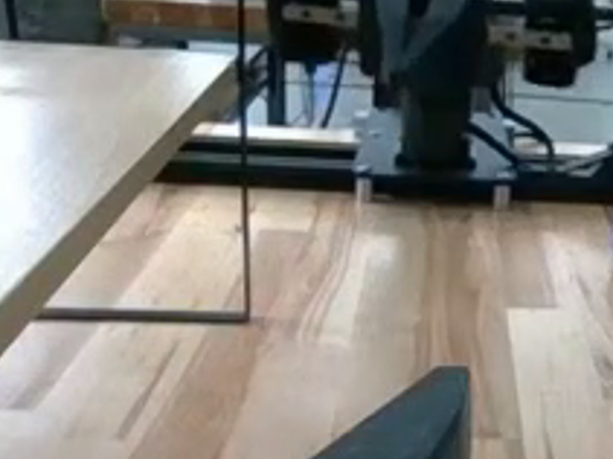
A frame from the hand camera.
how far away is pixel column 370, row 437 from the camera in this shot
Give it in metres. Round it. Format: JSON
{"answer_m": 0.09}

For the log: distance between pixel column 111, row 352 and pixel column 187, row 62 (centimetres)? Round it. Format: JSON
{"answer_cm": 16}

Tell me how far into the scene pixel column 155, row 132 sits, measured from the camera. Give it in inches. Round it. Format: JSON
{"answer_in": 14}

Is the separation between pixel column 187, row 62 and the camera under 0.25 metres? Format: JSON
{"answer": false}

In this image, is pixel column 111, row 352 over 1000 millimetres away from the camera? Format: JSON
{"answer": false}

